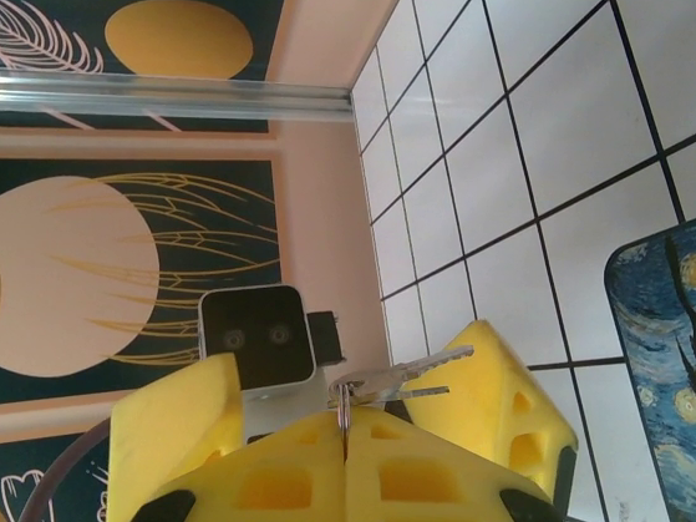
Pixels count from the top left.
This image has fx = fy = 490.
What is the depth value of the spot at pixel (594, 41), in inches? 11in
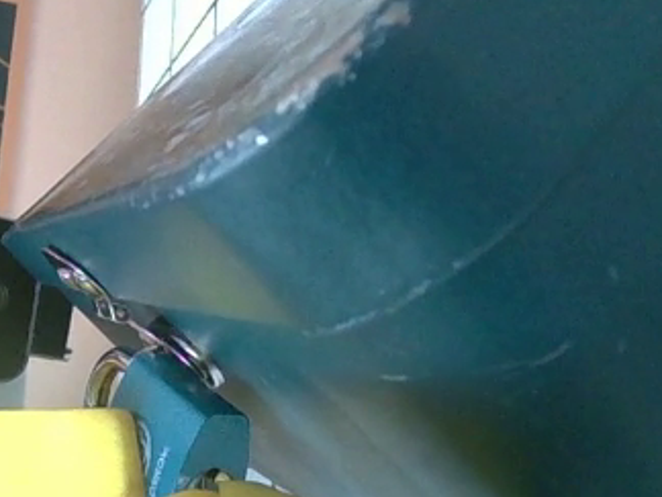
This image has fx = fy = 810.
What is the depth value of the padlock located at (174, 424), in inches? 4in
